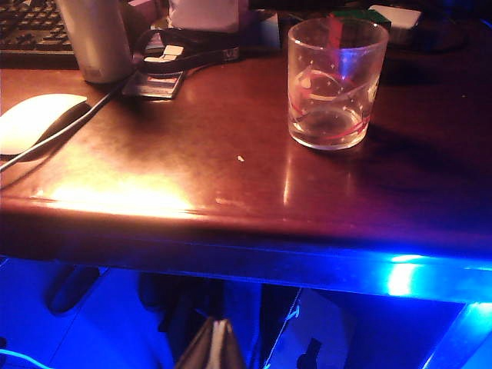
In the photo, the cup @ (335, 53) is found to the right of the gripper.
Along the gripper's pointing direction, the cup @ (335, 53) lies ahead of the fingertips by 20.9 cm.
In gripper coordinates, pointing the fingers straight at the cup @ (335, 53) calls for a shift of 6.8 cm right and 3.9 cm up.
